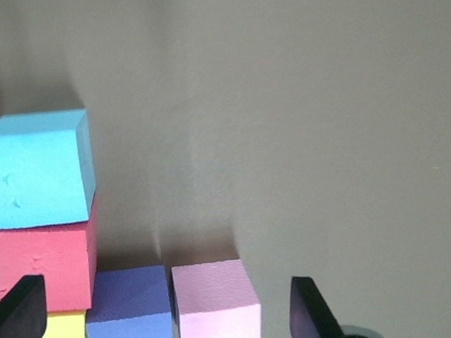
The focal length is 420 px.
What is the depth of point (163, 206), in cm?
33.2
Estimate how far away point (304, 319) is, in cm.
13.0
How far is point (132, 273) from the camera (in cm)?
33.8
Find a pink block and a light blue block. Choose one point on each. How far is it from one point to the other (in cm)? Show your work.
Pink block: at (218, 304), depth ≈ 30.6 cm
Light blue block: at (34, 155), depth ≈ 24.6 cm
Difference in the image plane ≈ 15.8 cm
Depth difference = 30.6 − 24.6 = 6.0 cm
Straight-line distance = √(difference in the image plane² + depth difference²) = √(15.8² + 6.0²) = 16.9 cm
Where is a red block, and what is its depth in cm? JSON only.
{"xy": [58, 251], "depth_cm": 26.6}
